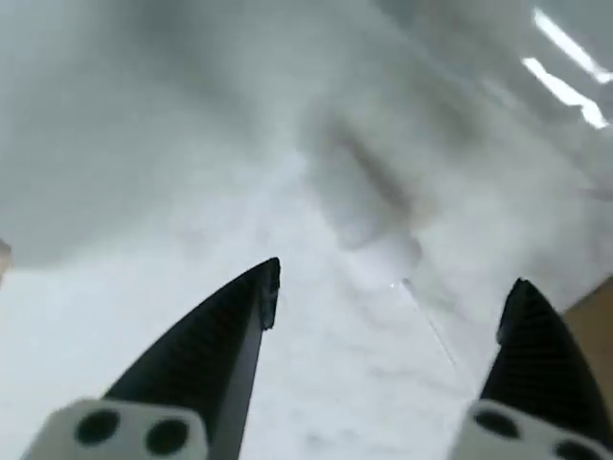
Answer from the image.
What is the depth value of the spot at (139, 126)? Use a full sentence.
The spot at (139, 126) has a depth from the camera of 143 mm.
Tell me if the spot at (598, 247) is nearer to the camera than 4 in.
no
